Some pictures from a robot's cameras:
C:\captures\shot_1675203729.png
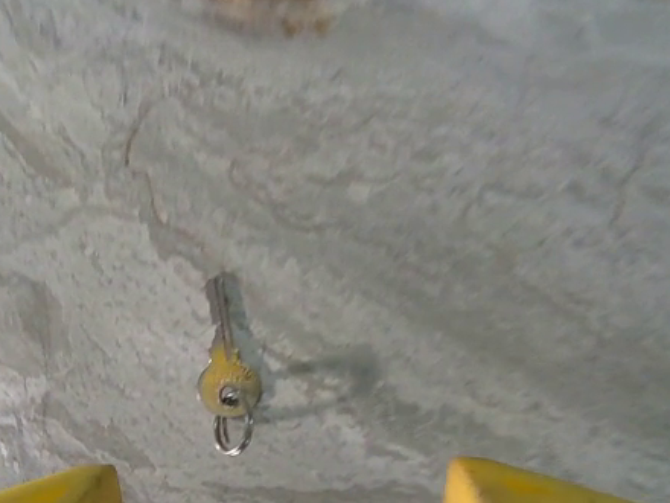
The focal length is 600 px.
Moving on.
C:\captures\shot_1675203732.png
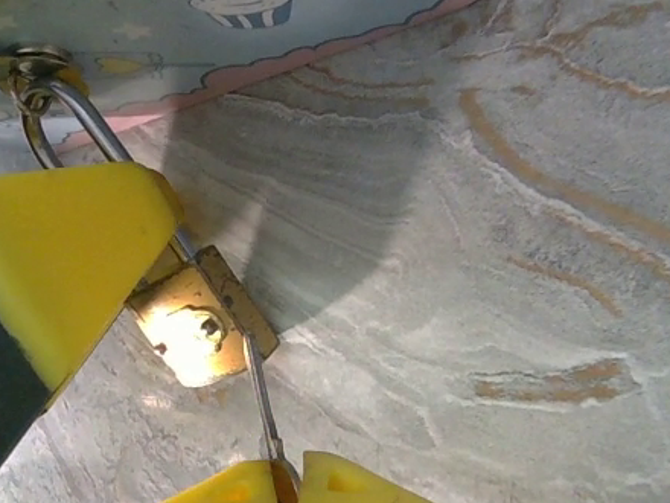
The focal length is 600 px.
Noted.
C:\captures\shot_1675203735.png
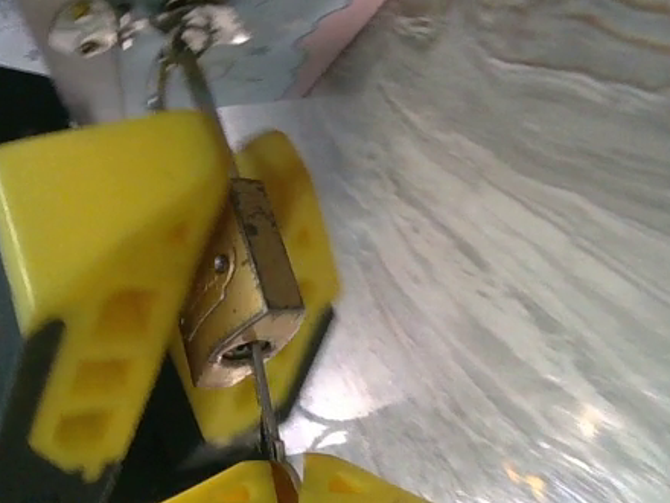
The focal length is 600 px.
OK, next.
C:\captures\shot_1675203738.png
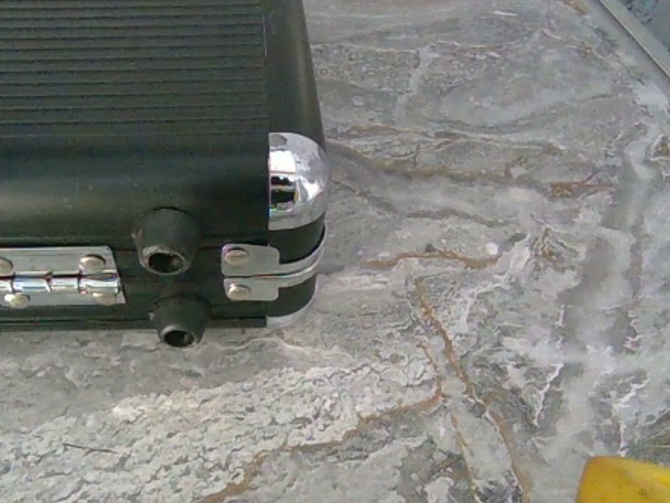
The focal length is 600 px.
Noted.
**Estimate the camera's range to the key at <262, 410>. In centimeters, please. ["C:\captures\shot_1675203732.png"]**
13.0

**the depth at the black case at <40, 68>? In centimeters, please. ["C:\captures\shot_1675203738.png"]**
13.8

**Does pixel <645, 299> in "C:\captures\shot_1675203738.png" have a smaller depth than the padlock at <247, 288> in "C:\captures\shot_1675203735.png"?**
no

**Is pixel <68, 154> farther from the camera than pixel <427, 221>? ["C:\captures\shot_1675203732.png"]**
yes

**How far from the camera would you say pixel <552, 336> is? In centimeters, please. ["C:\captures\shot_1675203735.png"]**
9.8

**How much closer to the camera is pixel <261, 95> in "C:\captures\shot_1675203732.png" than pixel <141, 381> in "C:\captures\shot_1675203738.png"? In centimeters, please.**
2.6

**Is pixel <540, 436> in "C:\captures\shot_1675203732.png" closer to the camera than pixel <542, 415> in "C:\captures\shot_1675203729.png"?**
yes

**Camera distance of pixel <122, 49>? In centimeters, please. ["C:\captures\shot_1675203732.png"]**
11.5

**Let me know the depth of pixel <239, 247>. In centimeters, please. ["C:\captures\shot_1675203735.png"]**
8.9

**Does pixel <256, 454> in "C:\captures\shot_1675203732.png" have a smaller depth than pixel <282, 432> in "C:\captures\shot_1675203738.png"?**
yes

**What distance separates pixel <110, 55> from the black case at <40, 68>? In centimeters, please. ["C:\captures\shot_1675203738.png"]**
1.7

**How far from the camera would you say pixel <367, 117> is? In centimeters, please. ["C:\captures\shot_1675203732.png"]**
11.7

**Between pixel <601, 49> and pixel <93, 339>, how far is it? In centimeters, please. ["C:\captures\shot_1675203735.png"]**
7.8

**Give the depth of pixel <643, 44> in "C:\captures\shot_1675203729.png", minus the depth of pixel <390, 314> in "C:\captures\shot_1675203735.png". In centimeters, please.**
-3.6

